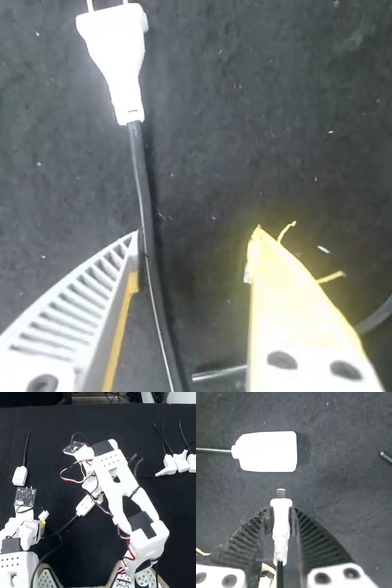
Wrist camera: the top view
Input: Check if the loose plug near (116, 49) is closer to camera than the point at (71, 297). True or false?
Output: False.
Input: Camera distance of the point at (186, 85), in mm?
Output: Around 143mm.
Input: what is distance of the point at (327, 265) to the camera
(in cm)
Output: Around 13.7cm.
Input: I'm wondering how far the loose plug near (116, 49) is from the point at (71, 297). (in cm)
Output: Around 8.8cm.
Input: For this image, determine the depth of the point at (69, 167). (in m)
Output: Around 0.144m.
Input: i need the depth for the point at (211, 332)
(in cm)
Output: Around 13.7cm.
